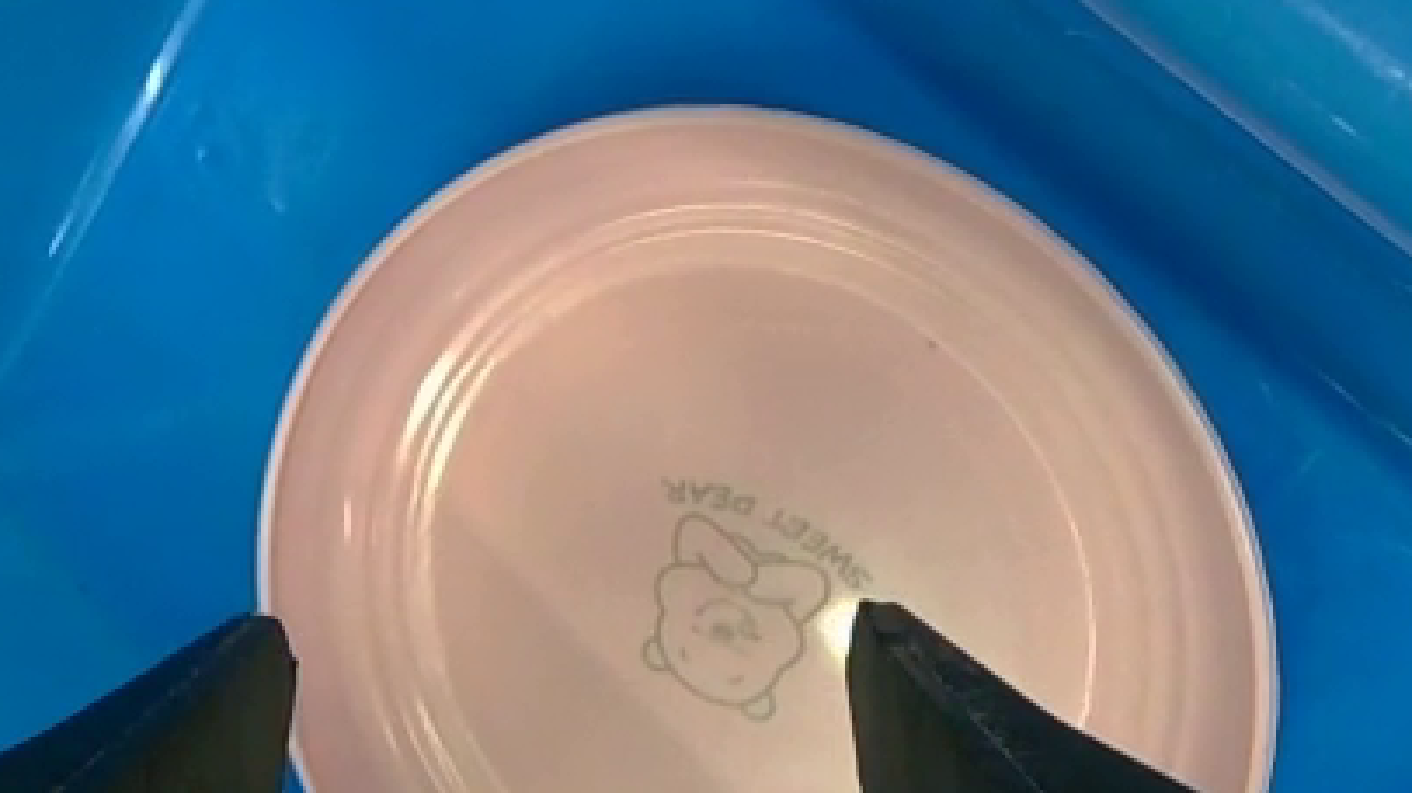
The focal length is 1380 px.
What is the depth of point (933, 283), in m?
0.23
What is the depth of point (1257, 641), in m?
0.21
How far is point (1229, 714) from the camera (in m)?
0.21
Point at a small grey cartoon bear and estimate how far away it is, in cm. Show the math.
Position in the image: (735, 606)
Endpoints: (658, 588), (802, 650)
Size in pixels = √((802 - 658)² + (650 - 588)²) = 157 px
Real size ≈ 2.9 cm
Depth = focal length × real size / size in pixels = 1380 × 2.9 / 157 = 25.5 cm
